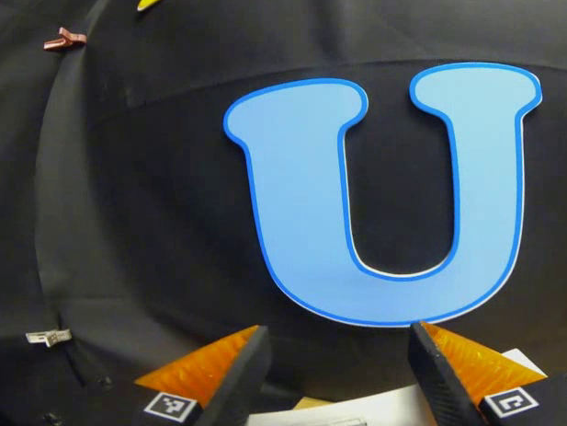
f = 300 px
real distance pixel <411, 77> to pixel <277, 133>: 0.16 meters
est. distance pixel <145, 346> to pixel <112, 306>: 0.11 meters
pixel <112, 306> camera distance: 0.47 meters
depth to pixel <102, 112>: 0.44 meters
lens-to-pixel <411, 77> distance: 0.24 meters
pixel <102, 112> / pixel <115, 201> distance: 0.19 meters
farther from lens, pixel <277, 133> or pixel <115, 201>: pixel <115, 201>
